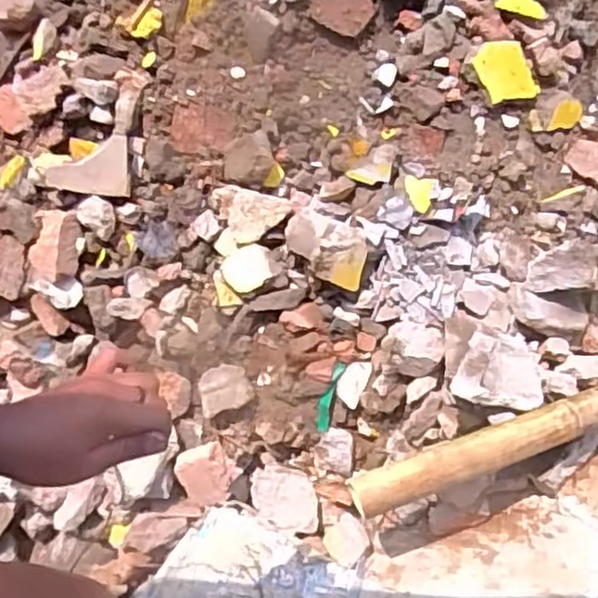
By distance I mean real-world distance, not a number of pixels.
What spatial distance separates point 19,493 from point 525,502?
81.1cm

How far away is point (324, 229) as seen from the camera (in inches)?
40.54

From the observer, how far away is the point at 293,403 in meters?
1.10

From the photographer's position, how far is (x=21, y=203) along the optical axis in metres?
1.20

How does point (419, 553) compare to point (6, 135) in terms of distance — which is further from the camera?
point (6, 135)

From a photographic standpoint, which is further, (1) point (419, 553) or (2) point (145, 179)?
(2) point (145, 179)

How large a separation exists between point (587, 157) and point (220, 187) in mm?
627

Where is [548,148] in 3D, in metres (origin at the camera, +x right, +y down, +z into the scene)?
(0.439, -0.262, 1.120)

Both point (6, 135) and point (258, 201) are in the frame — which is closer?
point (258, 201)

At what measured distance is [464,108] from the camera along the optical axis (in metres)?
1.11

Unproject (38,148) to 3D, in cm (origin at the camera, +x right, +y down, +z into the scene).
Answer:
(-43.6, -25.7, 121.9)

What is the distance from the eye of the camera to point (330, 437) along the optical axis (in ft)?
3.61

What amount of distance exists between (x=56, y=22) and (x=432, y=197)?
28.32 inches

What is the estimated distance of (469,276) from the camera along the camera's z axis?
1.07 meters

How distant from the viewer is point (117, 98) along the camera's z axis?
1.18 meters

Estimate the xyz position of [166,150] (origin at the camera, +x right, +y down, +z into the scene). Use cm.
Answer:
(-21.3, -24.8, 116.0)

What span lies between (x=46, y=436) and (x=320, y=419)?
0.64 m

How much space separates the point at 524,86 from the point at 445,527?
759mm

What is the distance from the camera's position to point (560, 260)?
3.301 ft

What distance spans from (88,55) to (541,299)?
87.2 centimetres

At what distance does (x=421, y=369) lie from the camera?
40.99 inches
